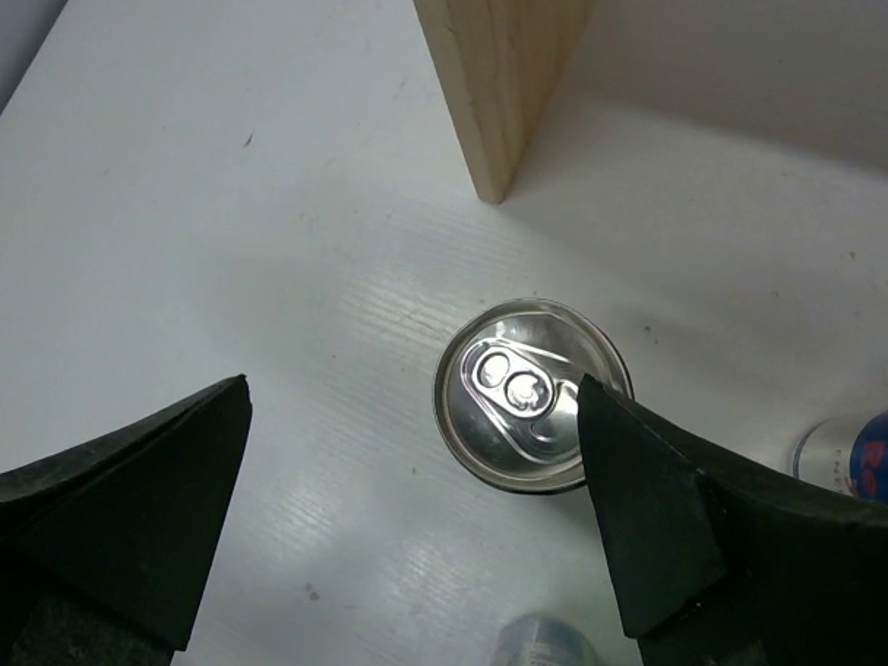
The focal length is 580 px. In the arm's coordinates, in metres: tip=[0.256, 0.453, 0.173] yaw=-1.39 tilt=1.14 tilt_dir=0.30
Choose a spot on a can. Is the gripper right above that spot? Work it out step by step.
Can: at (512, 369)
Spot straight below the gripper: (432, 403)
Error right in the picture: about 0.024 m
Error up in the picture: about 0.009 m
Picture right, in the arm's axes = (cos(yaw), sin(yaw)) = (cos(-1.39), sin(-1.39)) = (0.180, -0.984)
Picture up, in the arm's axes = (-sin(yaw), cos(yaw)) = (0.984, 0.180)
Move = error right * picture right + error up * picture up = 0.024 * (0.180, -0.984) + 0.009 * (0.984, 0.180) = (0.013, -0.022) m
Target = tip + move = (0.256, 0.453) + (0.013, -0.022) = (0.269, 0.431) m
Length of the move = sqrt(0.013^2 + (-0.022)^2) = 0.026 m
Lined up (within 0.02 m)? 0.026 >= 0.02, so no
